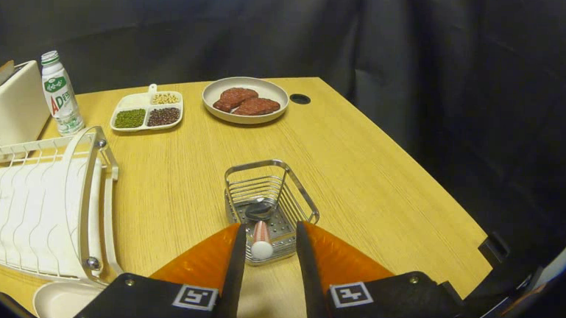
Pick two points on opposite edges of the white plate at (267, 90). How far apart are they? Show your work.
Physical size: about 18.7 cm
Edges: (203, 100), (288, 100)
Apparent size = 288 - 203 = 85 px
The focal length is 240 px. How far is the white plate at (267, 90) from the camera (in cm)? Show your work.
Depth = focal length * physical size / apparent size = 240 * 18.7 / 85 = 52.8 cm
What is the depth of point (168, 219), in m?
0.265
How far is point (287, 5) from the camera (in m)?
0.722
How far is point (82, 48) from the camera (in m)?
0.518
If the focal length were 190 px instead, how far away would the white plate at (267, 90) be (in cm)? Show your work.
Depth = focal length * physical size / apparent size = 190 * 18.7 / 85 = 41.8 cm
